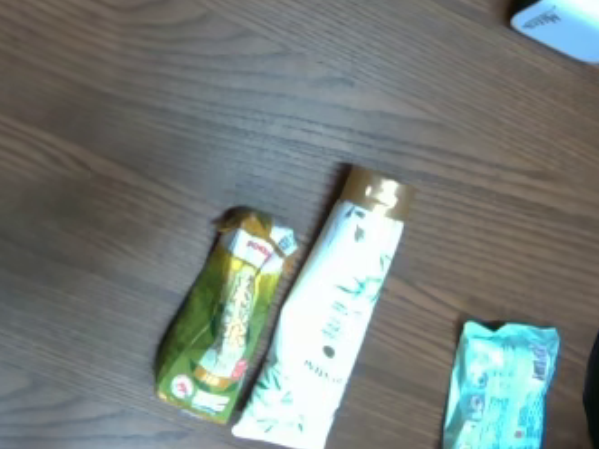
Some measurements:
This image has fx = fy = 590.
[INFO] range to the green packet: 15.1 inches.
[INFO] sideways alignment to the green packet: Left 1.3 inches.
